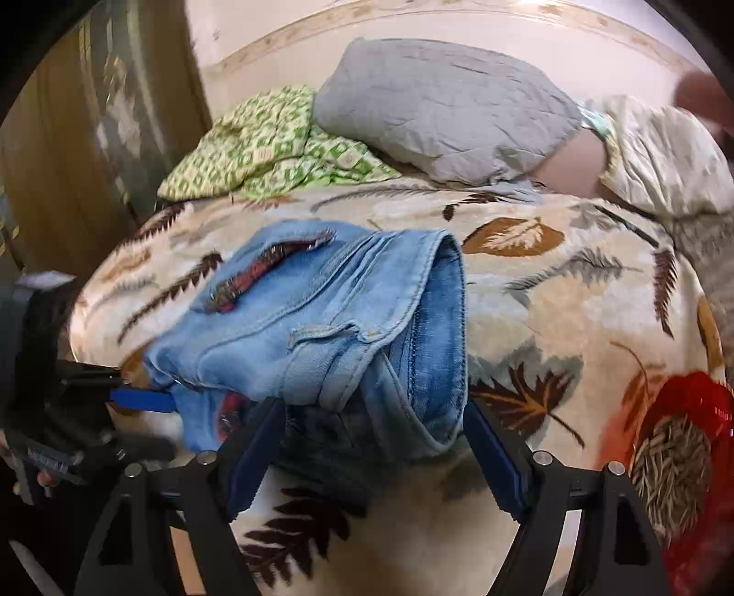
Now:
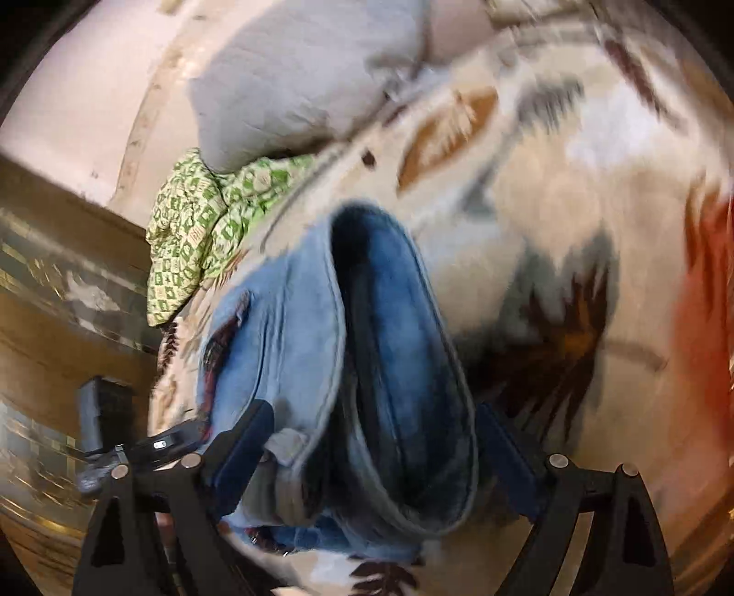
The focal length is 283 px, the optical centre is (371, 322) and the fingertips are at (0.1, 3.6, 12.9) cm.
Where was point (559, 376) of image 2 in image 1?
[520, 417]
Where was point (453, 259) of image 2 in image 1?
[493, 314]
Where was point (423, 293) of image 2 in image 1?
[460, 317]
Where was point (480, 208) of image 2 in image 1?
[519, 297]
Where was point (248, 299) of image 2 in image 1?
[330, 237]
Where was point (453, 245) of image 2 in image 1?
[495, 306]
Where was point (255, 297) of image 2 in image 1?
[335, 240]
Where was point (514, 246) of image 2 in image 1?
[528, 332]
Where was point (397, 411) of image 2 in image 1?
[416, 370]
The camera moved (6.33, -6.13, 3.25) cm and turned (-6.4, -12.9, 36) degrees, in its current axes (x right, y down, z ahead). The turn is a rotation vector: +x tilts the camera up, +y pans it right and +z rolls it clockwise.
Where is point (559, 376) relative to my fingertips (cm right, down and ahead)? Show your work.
Match in image 1: (520, 417)
Lens distortion: too large to triangulate
Depth by eye ~ 11.3 cm
Right of the camera ~ 9.1 cm
Down from the camera ~ 2.6 cm
From the fingertips = (right, down, depth) - fingertips = (9.1, 2.6, 11.3) - (0.1, 3.6, 12.9) = (9.0, -1.0, -1.6) cm
Would closing now pinch that exact spot? no
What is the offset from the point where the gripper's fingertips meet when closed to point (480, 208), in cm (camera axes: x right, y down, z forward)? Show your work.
Match in image 1: (519, 297)
Lens distortion: too large to triangulate
Depth by eye ~ 14.4 cm
Right of the camera ~ 6.3 cm
Down from the camera ~ -6.5 cm
From the fingertips = (right, down, depth) - fingertips = (6.3, -6.5, 14.4) - (0.1, 3.6, 12.9) = (6.2, -10.1, 1.5) cm
Would closing now pinch that exact spot? no
